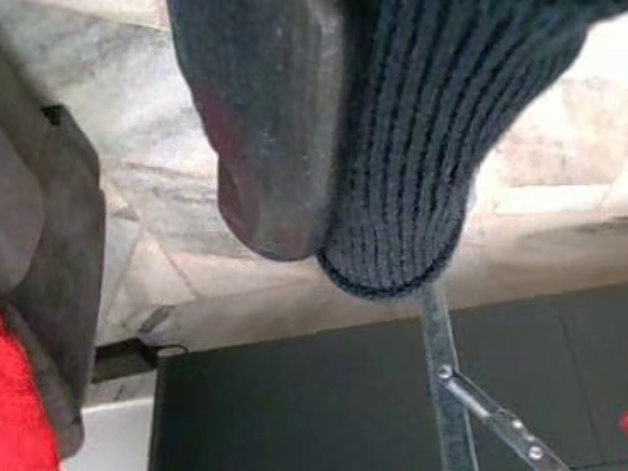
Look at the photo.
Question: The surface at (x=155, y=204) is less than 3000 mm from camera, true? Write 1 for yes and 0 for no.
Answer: 1

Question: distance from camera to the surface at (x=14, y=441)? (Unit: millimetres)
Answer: The surface at (x=14, y=441) sits about 707 mm away.

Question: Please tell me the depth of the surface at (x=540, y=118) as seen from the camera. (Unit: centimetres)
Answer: Approximately 110.9 cm.

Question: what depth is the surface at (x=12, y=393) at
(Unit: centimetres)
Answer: Somewhere near 69.4 cm.

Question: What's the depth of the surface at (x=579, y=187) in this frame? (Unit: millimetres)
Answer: That's 1226 mm.

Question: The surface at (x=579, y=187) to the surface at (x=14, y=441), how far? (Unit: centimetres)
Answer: That's roughly 99.8 cm.

